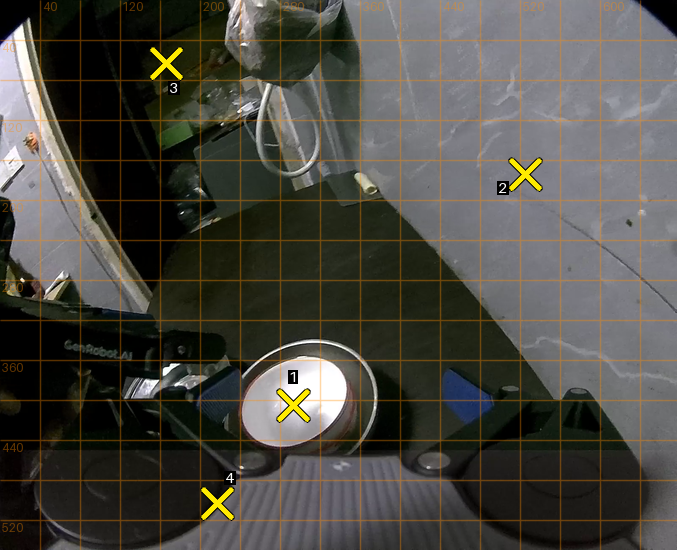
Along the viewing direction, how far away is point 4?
Somewhere near 0.04 m.
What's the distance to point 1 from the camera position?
The camera is 0.22 m from point 1.
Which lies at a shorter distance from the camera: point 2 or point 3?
Point 2 is closest.
